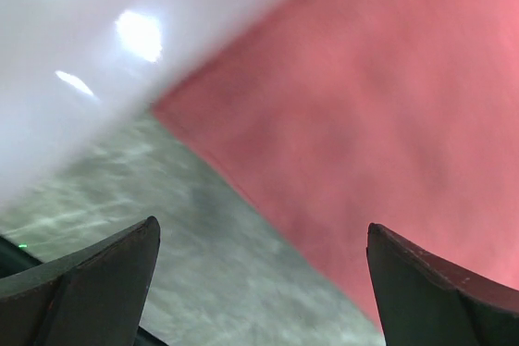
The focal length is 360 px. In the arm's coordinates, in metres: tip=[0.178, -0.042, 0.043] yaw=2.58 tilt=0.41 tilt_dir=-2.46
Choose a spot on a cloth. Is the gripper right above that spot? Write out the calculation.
Cloth: at (400, 98)
Going straight down, the gripper lands at: (254, 185)
Offset right in the picture ≈ 0.069 m
Offset up in the picture ≈ 0.043 m
Picture right, in the arm's axes = (cos(yaw), sin(yaw)) = (cos(2.58), sin(2.58)) = (-0.846, 0.533)
Picture up, in the arm's axes = (-sin(yaw), cos(yaw)) = (-0.533, -0.846)
Move = offset right × picture right + offset up × picture up = 0.069 × (-0.846, 0.533) + 0.043 × (-0.533, -0.846) = (-0.081, 0.000) m
Goal = tip + move = (0.178, -0.042) + (-0.081, 0.000) = (0.097, -0.042) m
Length of the move = √((-0.081)² + 0.000²) = 0.081 m
Lined up (within 0.02 m)? 0.081 ≥ 0.02, so no
